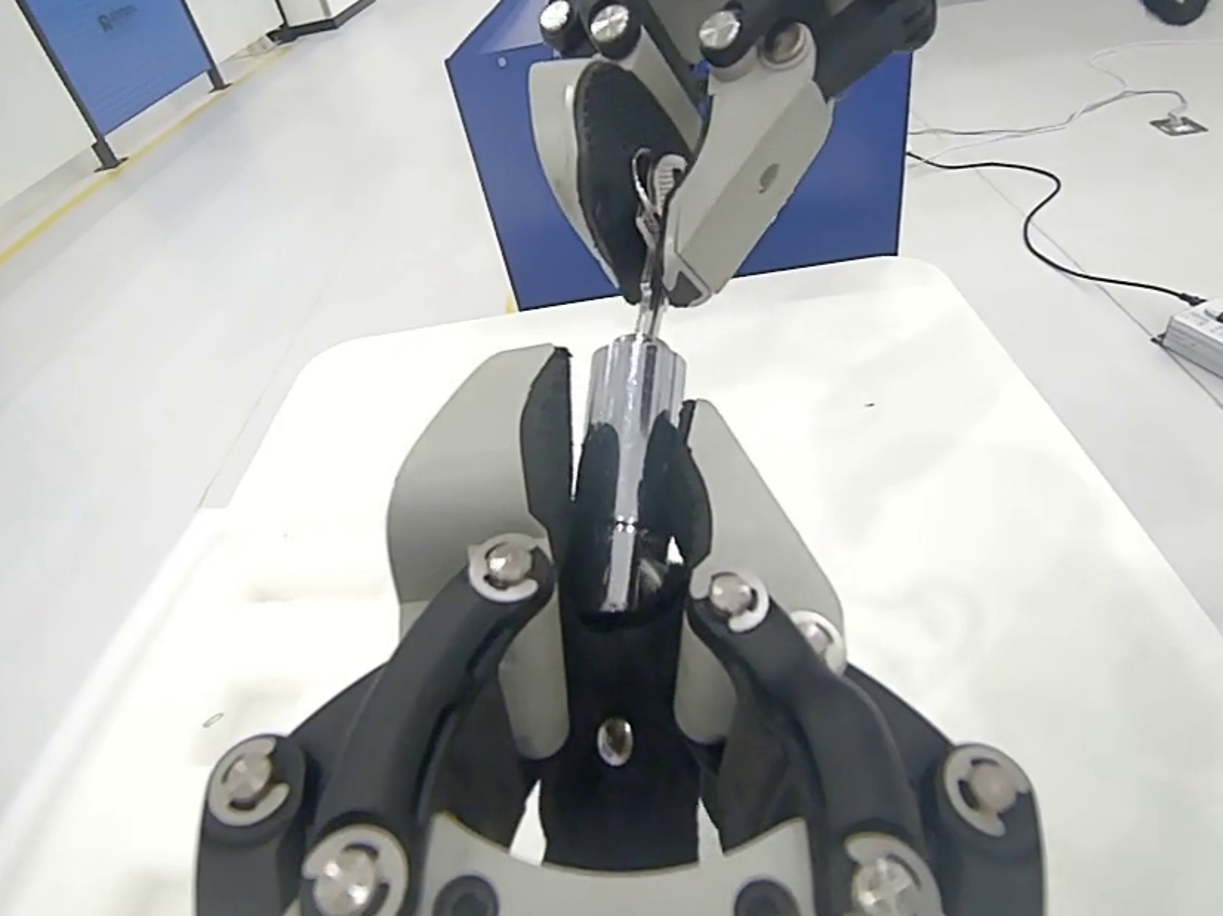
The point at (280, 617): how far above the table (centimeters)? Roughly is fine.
3cm
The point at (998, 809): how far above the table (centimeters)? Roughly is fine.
26cm
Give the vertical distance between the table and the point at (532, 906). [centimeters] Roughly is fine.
27cm
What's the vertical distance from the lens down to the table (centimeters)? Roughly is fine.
34cm
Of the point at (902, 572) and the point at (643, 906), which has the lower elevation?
the point at (902, 572)
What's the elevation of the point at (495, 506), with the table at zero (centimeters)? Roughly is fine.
27cm
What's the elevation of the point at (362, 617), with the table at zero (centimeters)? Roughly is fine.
3cm
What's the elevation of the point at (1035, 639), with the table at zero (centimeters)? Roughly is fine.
0cm
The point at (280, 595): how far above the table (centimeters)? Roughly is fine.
3cm
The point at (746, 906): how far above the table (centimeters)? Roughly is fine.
27cm
